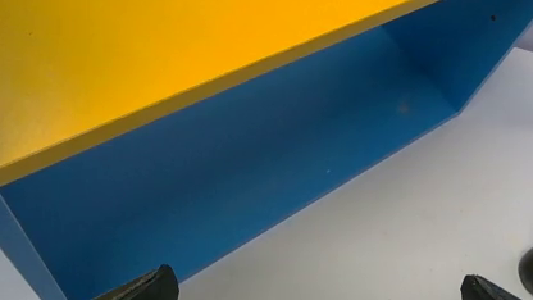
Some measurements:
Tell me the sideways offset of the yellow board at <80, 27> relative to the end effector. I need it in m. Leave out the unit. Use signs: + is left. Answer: +0.11
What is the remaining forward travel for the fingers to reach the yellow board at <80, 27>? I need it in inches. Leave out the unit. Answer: 5
